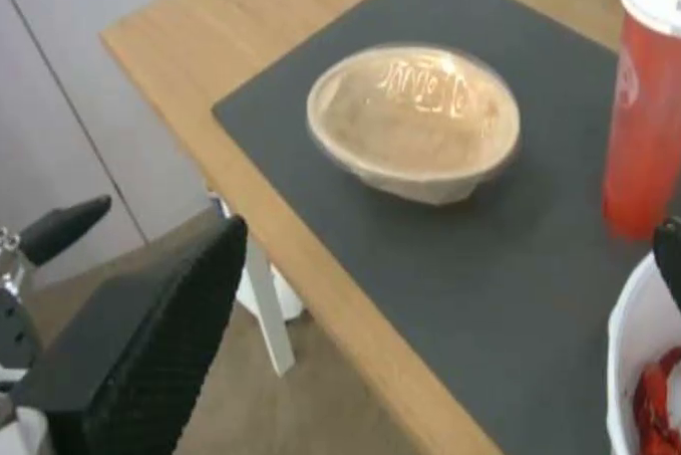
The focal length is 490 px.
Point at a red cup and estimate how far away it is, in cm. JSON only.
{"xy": [667, 74], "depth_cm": 34.2}
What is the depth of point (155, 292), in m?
0.087
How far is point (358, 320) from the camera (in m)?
0.435
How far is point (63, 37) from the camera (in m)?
1.178
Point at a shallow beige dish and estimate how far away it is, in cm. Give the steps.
Location: (419, 120)
Edge pixels: (308, 94), (516, 146)
Size in pixels = √((516 - 308)² + (146 - 94)²) = 214 px
Physical size ≈ 21.5 cm
Depth = focal length · physical size / size in pixels = 490 · 21.5 / 214 = 49.2 cm
